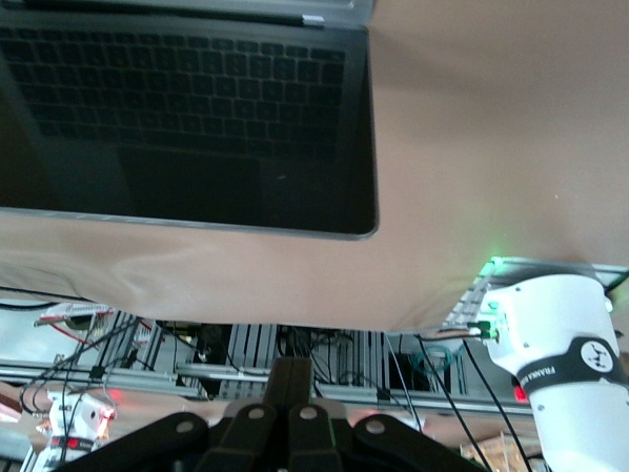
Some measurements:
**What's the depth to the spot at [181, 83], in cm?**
Somewhere near 23.9 centimetres.

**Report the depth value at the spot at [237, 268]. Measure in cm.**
Estimated at 59.5 centimetres.

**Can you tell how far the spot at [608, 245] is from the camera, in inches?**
The depth is 19.6 inches.

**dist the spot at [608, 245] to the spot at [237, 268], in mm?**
Just about 491 millimetres.

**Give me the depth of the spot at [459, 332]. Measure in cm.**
Its depth is about 72.6 centimetres.

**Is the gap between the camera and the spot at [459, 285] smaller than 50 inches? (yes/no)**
yes

